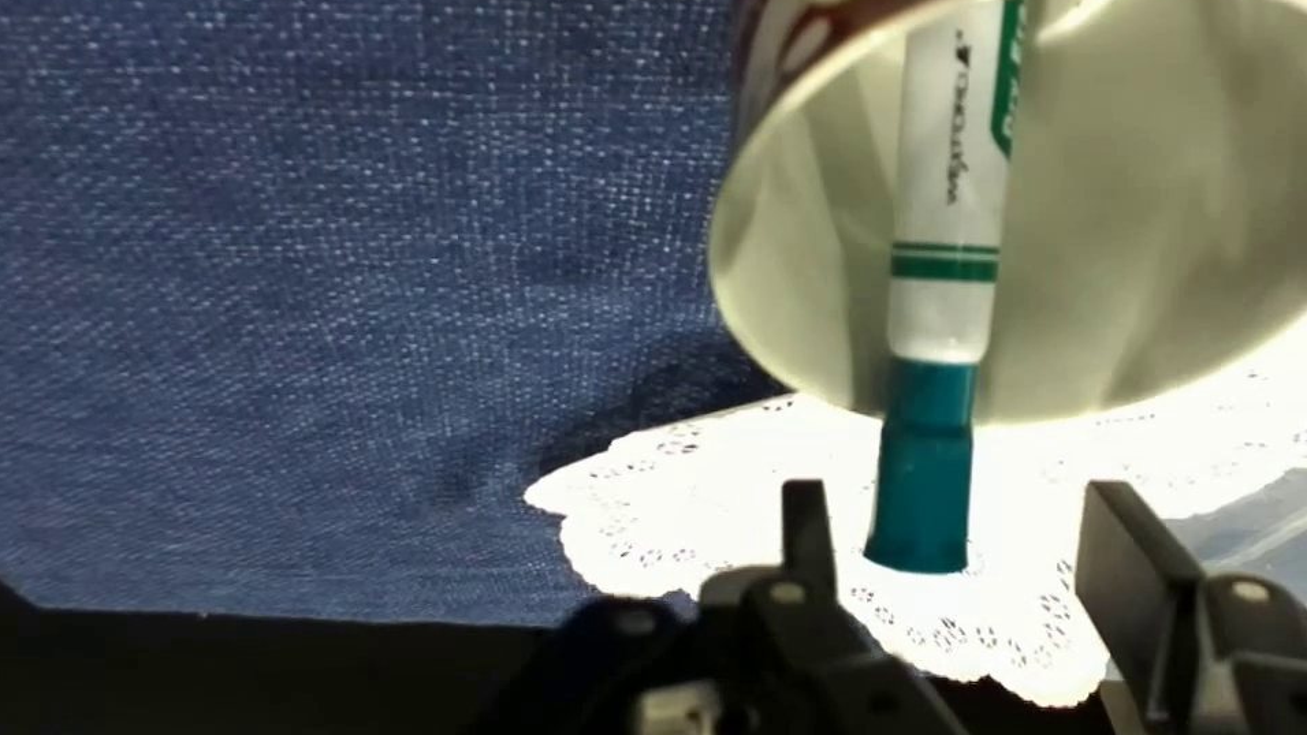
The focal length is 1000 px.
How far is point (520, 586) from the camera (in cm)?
48.6
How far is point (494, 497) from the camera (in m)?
0.389
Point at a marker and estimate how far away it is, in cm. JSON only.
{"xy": [944, 299], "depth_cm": 15.0}
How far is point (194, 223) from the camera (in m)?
0.258
